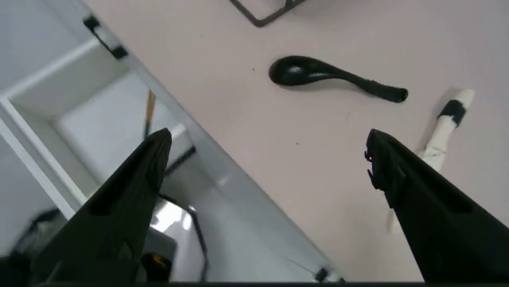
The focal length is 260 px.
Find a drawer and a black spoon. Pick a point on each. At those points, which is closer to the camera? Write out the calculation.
Drawer: at (73, 108), depth ≈ 69.7 cm
Black spoon: at (296, 70), depth ≈ 28.9 cm
Compare the depths: 28.9 < 69.7
Closer: black spoon
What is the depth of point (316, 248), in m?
0.266
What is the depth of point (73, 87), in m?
0.652
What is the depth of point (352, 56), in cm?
32.6
